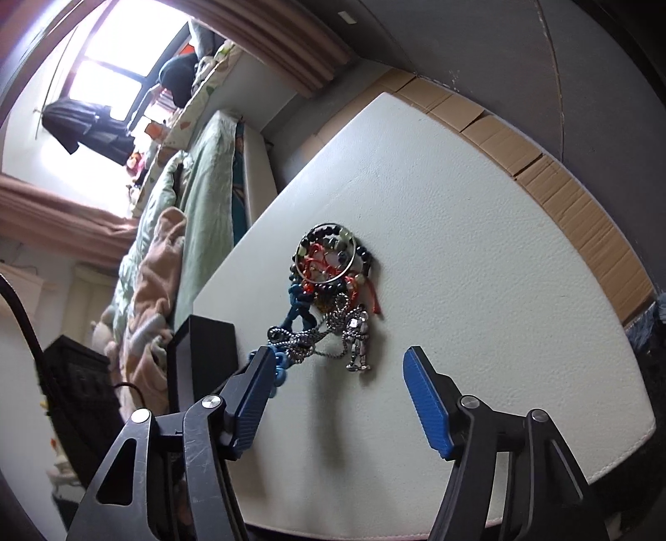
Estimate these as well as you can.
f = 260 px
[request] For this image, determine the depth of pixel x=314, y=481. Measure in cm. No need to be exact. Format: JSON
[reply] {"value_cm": 16}
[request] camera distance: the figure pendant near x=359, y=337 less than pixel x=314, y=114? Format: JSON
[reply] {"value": true}
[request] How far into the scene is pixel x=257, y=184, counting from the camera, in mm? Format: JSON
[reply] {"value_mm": 909}
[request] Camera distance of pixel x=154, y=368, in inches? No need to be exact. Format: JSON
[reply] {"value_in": 15}
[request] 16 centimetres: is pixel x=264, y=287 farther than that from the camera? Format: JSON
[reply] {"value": true}
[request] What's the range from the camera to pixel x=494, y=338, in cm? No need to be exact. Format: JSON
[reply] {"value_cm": 11}
